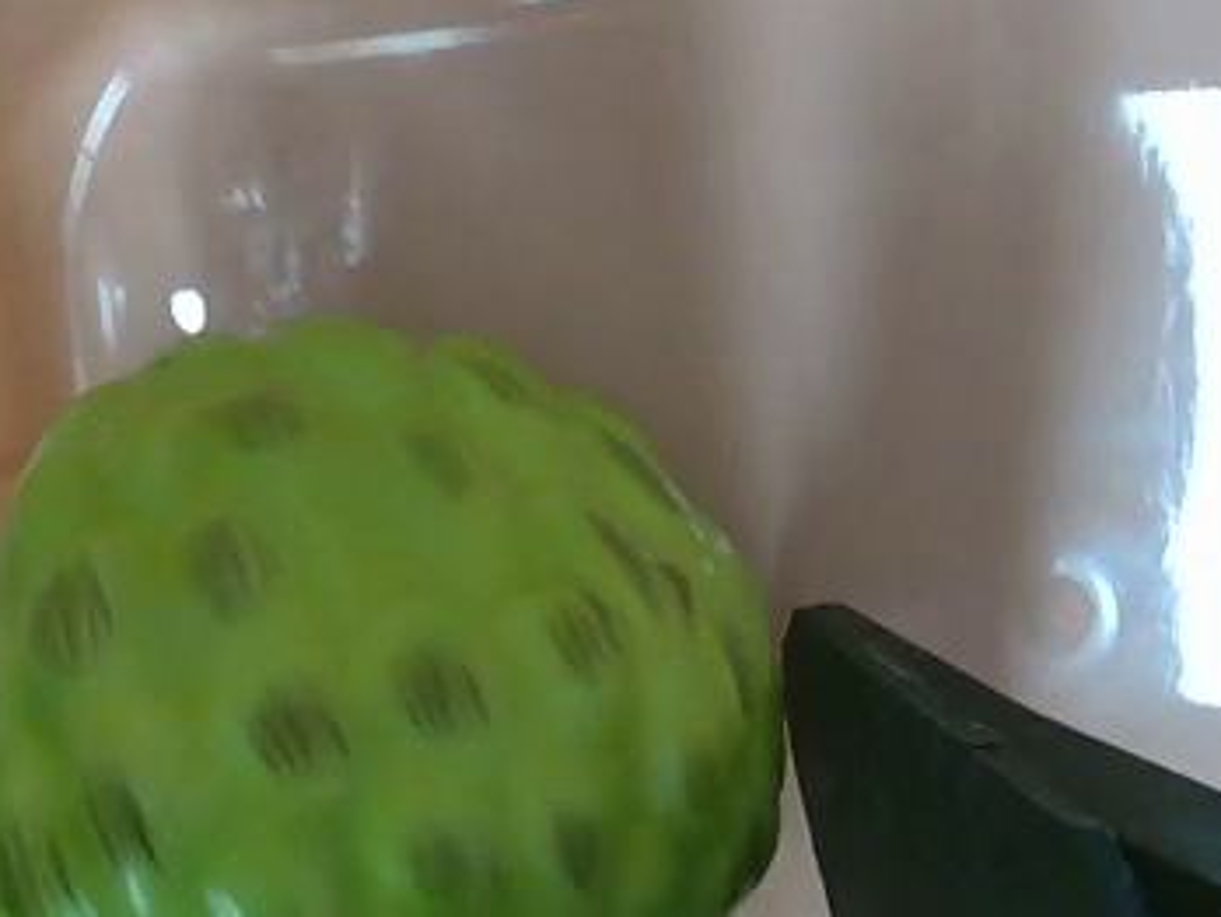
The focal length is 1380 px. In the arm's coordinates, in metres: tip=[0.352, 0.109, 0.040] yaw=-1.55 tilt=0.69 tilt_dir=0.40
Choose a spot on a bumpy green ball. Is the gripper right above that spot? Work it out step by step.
Bumpy green ball: pixel (369, 757)
Going straight down, the gripper lands at: (399, 638)
Gap right in the picture ≈ 0.011 m, ignoring height (the point only appears left of the landing spot because of the viewpoint)
Gap up in the picture ≈ 0.008 m, ignoring height (the point only appears below the landing spot because of the viewpoint)
Picture right, in the arm's axes = (cos(yaw), sin(yaw)) = (cos(-1.55), sin(-1.55)) = (0.021, -1.000)
Picture up, in the arm's axes = (-sin(yaw), cos(yaw)) = (1.000, 0.021)
Move = gap right × picture right + gap up × picture up = 0.011 × (0.021, -1.000) + 0.008 × (1.000, 0.021) = (0.008, -0.011) m
New position = tip + move = (0.352, 0.109) + (0.008, -0.011) = (0.360, 0.098) m
Length of the move = √(0.008² + (-0.011)²) = 0.014 m
Lined up (within 0.02 m)? 0.014 < 0.02, so yes
